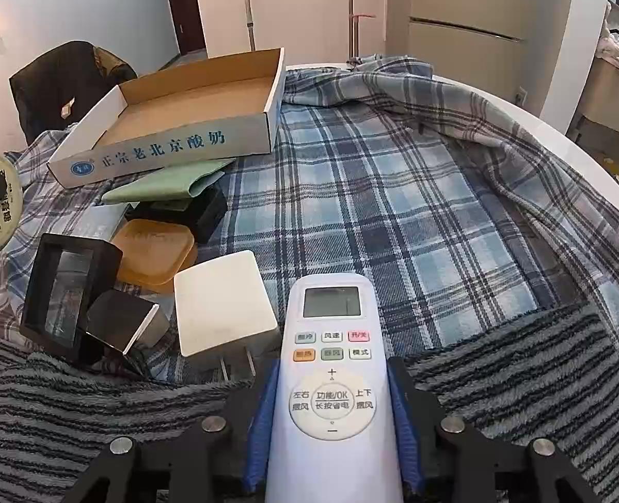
Which object, point 238,65 or point 289,255, has more distance to the camera?

Point 238,65

Which is further into the scene, point 452,437 or point 176,41?

Point 176,41

How far is point 289,255 away from point 505,411? I need it in millimeters.

136mm

Point 156,350 is how far from the camera? I need it in millimeters.

146mm

nearer the camera? point 422,456 or point 505,411

Point 422,456

Kindly provide the distance between point 156,350 and point 238,65. I need it in millimeters.

346mm

